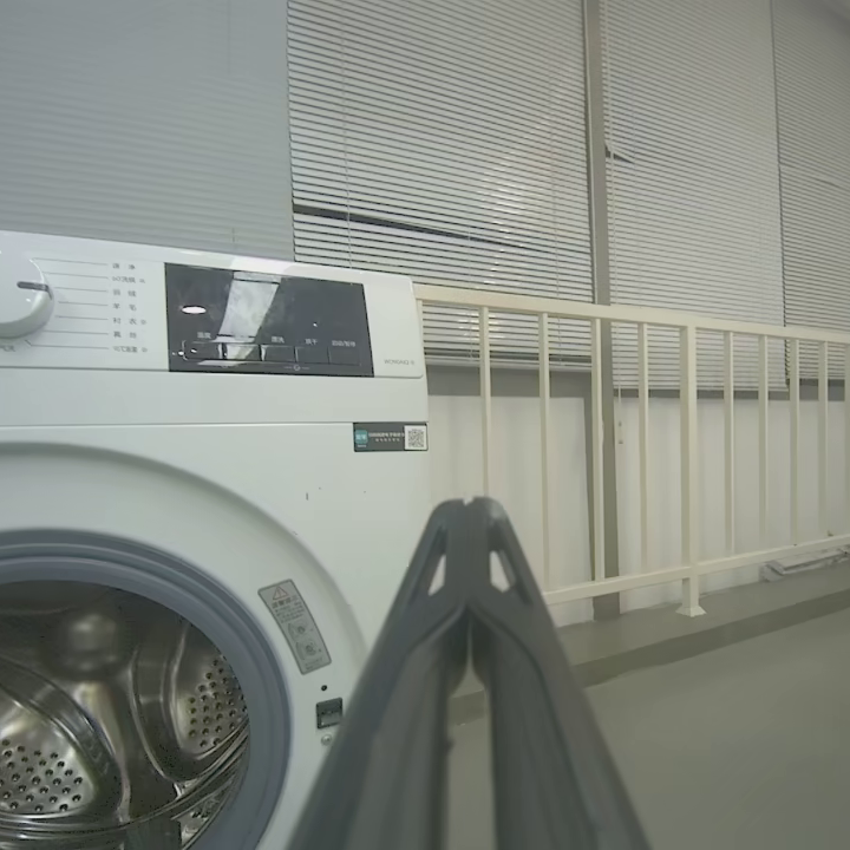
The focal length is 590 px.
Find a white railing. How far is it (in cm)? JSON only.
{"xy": [832, 476], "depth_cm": 202.3}
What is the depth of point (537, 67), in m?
1.580
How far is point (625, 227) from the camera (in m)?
1.729
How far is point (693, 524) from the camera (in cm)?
168.5
